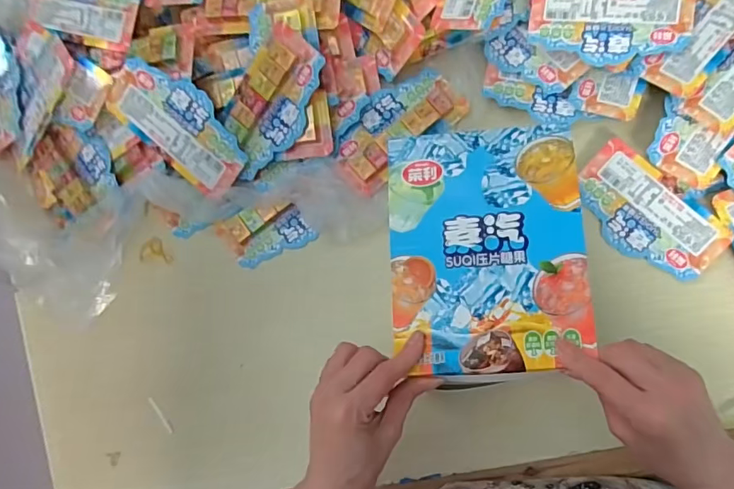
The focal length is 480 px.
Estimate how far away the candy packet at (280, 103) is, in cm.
46.7
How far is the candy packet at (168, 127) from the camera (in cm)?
47.7
